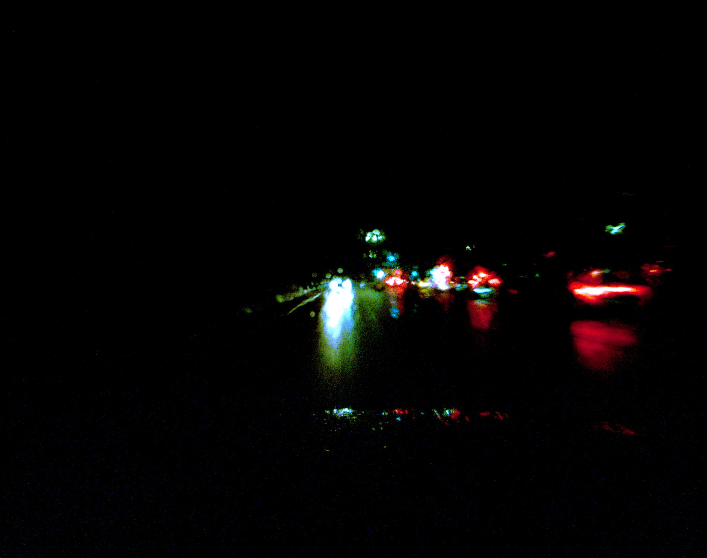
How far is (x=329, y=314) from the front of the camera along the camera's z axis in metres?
11.8

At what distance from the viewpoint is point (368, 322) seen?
30.5 ft

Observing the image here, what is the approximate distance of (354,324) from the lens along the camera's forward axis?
8947mm

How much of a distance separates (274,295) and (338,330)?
6.68m

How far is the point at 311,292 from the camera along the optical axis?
25880mm

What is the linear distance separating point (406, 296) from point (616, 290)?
13816 mm

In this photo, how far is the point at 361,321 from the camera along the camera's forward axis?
969 centimetres

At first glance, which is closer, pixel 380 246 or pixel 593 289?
pixel 593 289

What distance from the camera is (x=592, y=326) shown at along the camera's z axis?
799cm

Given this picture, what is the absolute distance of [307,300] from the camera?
1800 centimetres

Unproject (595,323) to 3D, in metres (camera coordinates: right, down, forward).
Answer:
(7.77, 1.35, 8.01)

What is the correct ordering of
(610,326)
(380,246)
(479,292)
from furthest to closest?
(380,246) → (479,292) → (610,326)

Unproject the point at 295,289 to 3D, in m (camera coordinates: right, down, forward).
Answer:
(-4.49, 0.59, 18.88)

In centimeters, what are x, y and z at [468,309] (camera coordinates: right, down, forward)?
(547, 134, 1193)

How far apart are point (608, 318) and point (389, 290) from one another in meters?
21.5

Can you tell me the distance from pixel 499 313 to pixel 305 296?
1444 cm

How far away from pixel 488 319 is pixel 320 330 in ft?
20.3

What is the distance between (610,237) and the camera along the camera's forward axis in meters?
28.9

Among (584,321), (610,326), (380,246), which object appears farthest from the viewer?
(380,246)

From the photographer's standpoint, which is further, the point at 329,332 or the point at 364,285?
the point at 364,285

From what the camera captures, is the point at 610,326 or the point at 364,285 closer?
the point at 610,326

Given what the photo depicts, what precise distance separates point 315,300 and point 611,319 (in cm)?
1592

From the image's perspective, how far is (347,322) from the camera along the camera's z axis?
30.8ft
